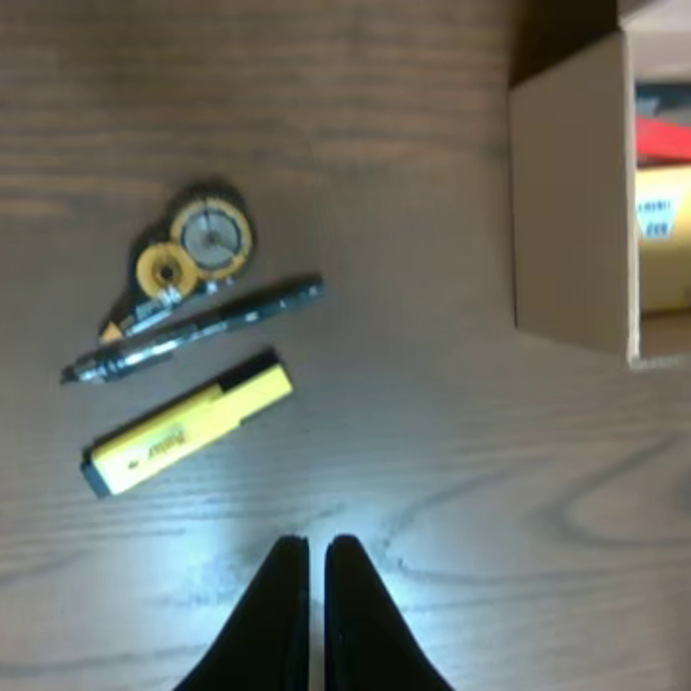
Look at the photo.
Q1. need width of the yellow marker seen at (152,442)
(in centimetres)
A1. 2.7 centimetres

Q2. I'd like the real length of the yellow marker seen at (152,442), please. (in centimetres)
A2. 11.4 centimetres

